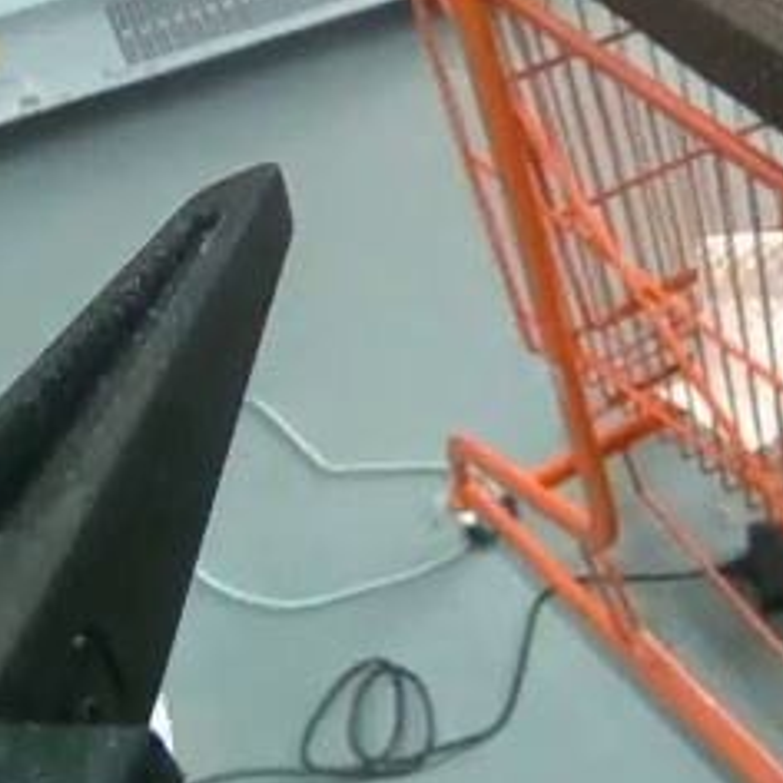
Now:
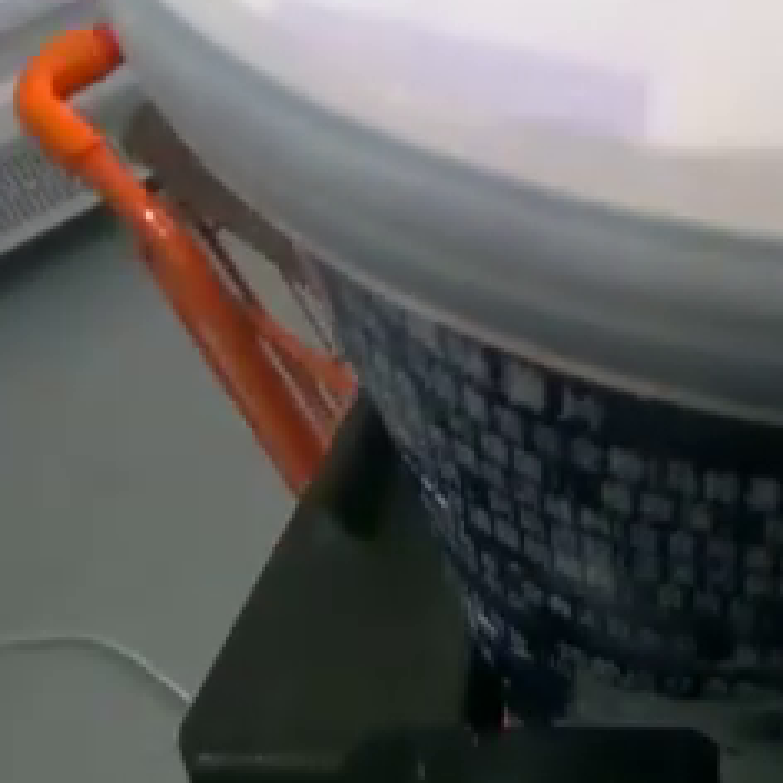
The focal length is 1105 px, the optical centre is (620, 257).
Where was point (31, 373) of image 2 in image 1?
[219, 165]
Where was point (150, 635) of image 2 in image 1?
[291, 401]
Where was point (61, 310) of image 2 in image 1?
[252, 117]
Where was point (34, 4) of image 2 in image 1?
out of view
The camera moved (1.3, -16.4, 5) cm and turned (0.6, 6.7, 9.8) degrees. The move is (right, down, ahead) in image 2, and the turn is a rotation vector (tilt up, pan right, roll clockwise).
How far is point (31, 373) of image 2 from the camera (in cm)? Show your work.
In image 1: (219, 165)
Lens distortion: small
Without the rotation = (219, 165) rotated by (-0.6, -6.7, -9.8) degrees = (57, 257)
Shift in y = 257 - 373 = -116 px
Pixels from centre = 257 - 257 = 0 px
Depth = (focal length · move down - pixels from centre · move ahead) / shift = (1105 · (-16.4) - 0 · 5) / (-116) = (-18122 - 0) / (-116) = -18122 / (-116) = 156.2 cm
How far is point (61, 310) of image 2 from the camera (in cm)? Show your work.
In image 1: (252, 117)
Lens distortion: small
Without the rotation = (252, 117) rotated by (-0.6, -6.7, -9.8) degrees = (84, 201)
Shift in y = 201 - 310 = -109 px
Pixels from centre = 201 - 257 = -56 px
Depth = (focal length · move down - pixels from centre · move ahead) / shift = (1105 · (-16.4) - (-56) · 5) / (-109) = (-18122 - (-280)) / (-109) = -17842 / (-109) = 163.7 cm
